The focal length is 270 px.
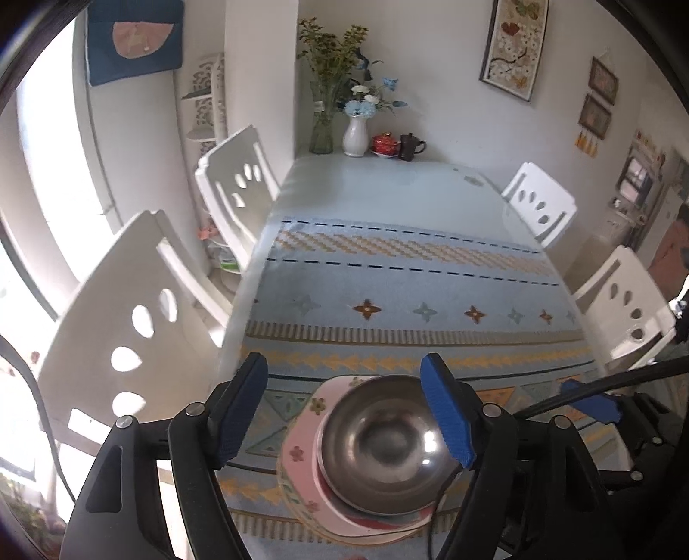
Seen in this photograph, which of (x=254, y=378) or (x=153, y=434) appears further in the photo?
(x=254, y=378)

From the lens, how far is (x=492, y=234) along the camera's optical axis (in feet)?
2.060

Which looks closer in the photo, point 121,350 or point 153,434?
point 153,434

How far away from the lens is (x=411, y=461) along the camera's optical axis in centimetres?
18.6

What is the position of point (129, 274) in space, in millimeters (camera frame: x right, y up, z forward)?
(-288, 18, 274)

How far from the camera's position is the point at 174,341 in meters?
0.357

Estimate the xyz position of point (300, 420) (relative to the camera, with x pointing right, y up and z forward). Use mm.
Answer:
(-43, -139, 251)

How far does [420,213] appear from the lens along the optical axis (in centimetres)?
65.1

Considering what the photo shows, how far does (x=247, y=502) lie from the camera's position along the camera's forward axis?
214 millimetres

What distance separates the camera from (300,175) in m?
0.749

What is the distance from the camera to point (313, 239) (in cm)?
53.4

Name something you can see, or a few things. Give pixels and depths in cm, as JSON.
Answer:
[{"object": "tabletop", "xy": [387, 189], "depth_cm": 73.2}, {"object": "steel bowl", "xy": [381, 443], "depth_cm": 19.5}]

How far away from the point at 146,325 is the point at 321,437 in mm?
299

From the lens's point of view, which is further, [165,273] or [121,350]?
[165,273]

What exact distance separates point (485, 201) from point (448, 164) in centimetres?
31.6

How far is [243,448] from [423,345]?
0.956 feet

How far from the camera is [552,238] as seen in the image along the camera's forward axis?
0.666m

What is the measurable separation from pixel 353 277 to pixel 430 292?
14.1 cm
